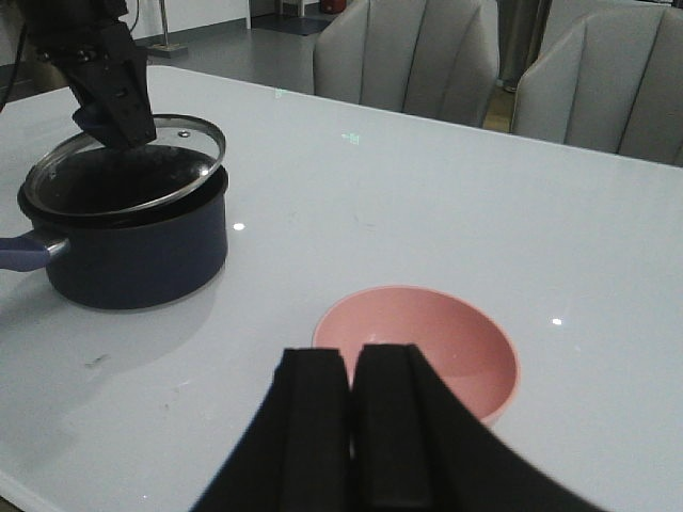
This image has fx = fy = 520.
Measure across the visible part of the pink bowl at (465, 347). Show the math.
Physical span ≈ 13.1 cm
Edge pixels: (326, 314), (518, 375)
Span in the image = √((518 − 326)² + (375 − 314)²) = 201 px
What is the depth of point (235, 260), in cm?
52.3
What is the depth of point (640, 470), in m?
0.344
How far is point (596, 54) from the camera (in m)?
1.169
